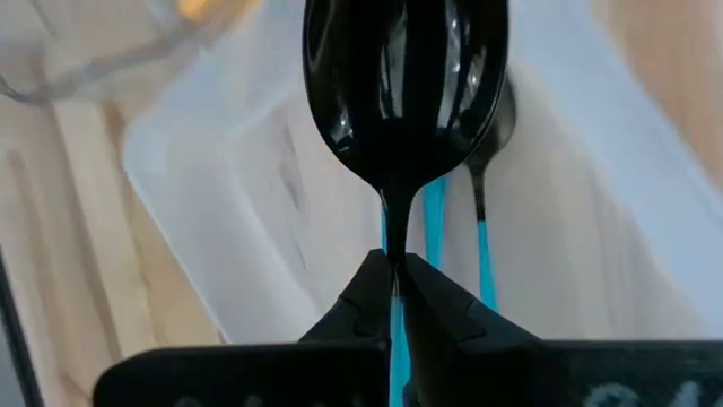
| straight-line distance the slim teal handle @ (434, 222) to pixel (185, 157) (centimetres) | 16.6 |
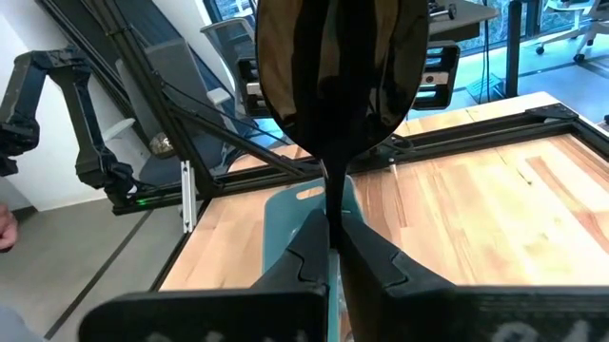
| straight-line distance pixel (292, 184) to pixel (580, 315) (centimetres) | 63.8 |
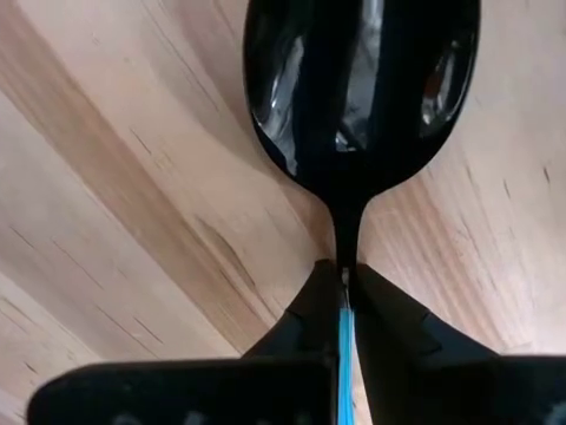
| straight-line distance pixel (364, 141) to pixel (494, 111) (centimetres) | 2.7 |
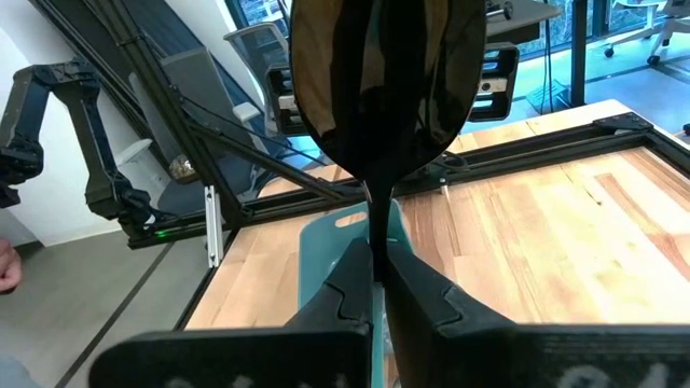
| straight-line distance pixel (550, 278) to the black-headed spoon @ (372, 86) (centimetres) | 40.6 |
